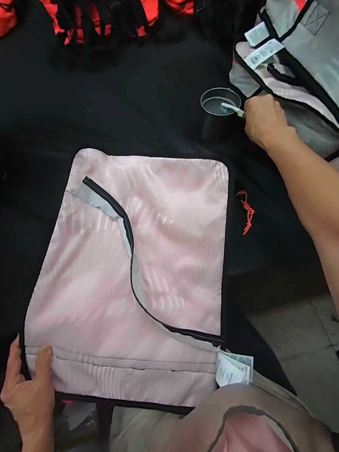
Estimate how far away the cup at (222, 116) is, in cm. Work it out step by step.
Edges: (219, 87), (219, 141)
Physical size ≈ 15.5 cm
Size in pixels = 141 - 87 = 54 px
Focal length ≈ 180 px
Distance from the camera = focal length × physical size / size in pixels = 180 × 15.5 / 54 = 51.7 cm
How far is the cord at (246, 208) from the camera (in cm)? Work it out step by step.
Edges: (239, 190), (246, 233)
Physical size ≈ 10.9 cm
Size in pixels = √((246 - 239)² + (233 - 190)²) = 44 px
Distance from the camera = focal length × physical size / size in pixels = 180 × 10.9 / 44 = 44.6 cm
